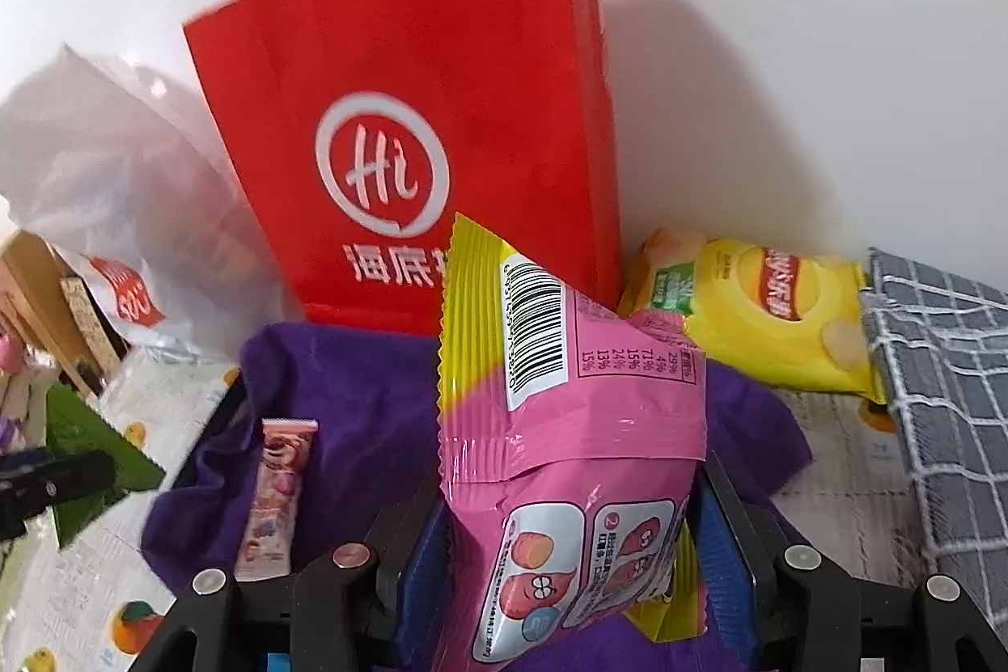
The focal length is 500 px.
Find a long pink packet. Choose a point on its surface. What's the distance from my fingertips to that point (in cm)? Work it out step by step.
Where the fingertips would meet: pixel (581, 471), depth: about 12.9 cm
Long pink packet: pixel (573, 420), depth: about 9.2 cm
Forward = object depth - fingertip depth = 9.2 - 12.9 = -3.7 cm
Right of the fingertips: about -0.2 cm
Down from the fingertips: about -2.1 cm
Total distance = sqrt(forward^2 + right^2 + down^2) = sqrt((-3.7)^2 + (-0.2)^2 + (-2.1)^2) = 4.3 cm
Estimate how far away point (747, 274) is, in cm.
31.4
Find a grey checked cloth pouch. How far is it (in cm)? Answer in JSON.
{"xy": [951, 365], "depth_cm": 27.1}
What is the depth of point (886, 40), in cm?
24.4
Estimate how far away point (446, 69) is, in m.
0.189
